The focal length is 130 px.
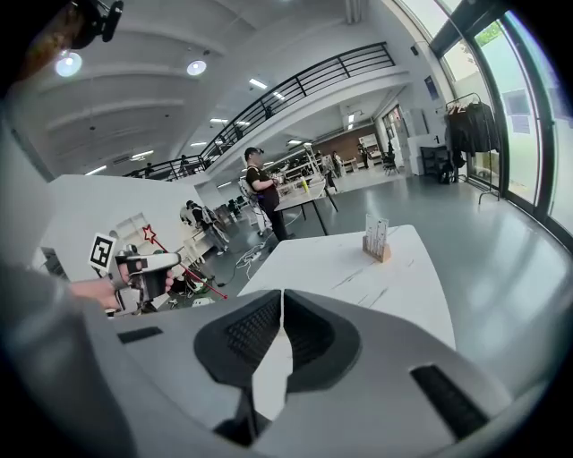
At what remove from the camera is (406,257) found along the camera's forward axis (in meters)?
0.353

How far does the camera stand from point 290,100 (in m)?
3.081

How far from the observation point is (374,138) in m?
4.273

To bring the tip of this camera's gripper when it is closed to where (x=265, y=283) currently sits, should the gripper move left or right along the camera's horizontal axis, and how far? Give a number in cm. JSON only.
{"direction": "left", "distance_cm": 8.0}

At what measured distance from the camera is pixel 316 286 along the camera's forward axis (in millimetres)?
435

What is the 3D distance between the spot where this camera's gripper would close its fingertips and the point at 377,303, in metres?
0.342

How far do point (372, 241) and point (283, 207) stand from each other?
1431 millimetres

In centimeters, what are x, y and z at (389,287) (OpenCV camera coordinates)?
(29.0, 17.4, 30.7)

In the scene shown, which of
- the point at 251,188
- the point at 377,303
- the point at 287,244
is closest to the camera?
the point at 377,303

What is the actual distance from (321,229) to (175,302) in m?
2.951

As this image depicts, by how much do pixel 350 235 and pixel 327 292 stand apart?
1.022 ft

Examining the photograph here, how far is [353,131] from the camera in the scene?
4428mm

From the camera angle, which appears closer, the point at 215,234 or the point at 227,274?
the point at 227,274

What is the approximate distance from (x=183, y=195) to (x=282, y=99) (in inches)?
162.78

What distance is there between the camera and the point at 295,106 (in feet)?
9.133

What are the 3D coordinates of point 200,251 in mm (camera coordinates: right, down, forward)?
(-2408, 730, 3413)

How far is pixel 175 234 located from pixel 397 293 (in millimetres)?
4111

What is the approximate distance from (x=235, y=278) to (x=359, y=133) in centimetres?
631.8

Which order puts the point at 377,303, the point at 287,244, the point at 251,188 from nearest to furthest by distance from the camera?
the point at 377,303 < the point at 287,244 < the point at 251,188

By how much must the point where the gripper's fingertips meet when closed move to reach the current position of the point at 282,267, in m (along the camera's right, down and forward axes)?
(-0.008, 0.138, 0.505)

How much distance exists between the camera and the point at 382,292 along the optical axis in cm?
30.4

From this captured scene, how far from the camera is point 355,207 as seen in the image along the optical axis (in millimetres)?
2539

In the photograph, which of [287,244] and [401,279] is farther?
[287,244]

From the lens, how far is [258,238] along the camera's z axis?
124.68 inches

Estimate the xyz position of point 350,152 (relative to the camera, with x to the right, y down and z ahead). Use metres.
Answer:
(2.637, -2.995, 4.817)

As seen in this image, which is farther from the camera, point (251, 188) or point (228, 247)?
point (228, 247)

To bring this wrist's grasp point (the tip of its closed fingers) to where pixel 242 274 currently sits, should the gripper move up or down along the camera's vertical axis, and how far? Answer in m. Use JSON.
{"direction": "down", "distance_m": 0.721}
